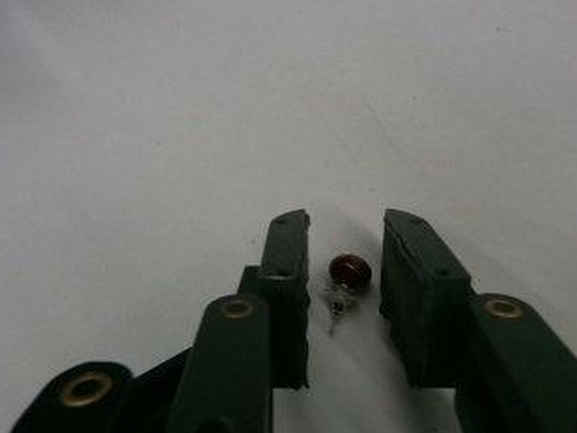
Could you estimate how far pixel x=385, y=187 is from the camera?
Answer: 124 millimeters
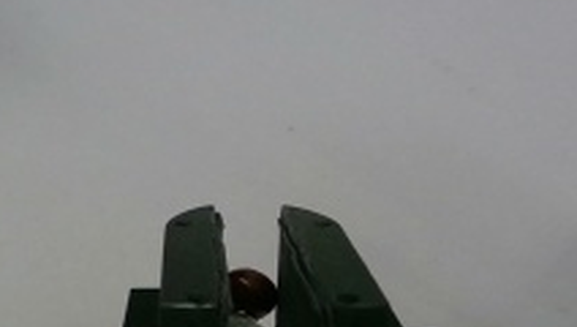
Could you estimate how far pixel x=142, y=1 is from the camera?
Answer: 300 millimeters
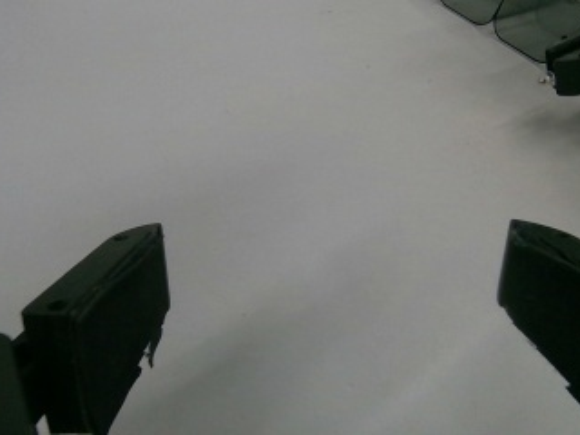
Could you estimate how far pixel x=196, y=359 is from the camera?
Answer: 130 millimeters
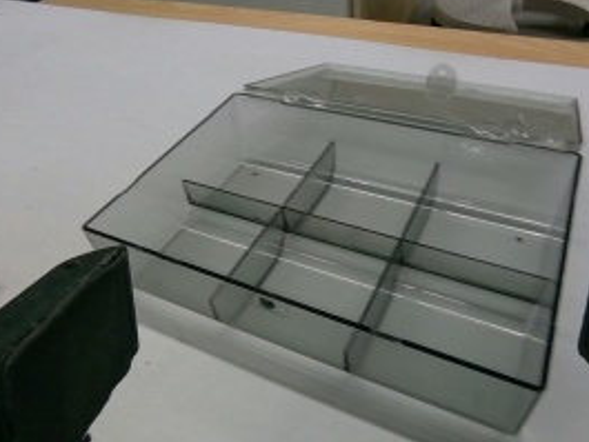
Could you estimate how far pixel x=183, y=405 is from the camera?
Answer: 187 millimeters
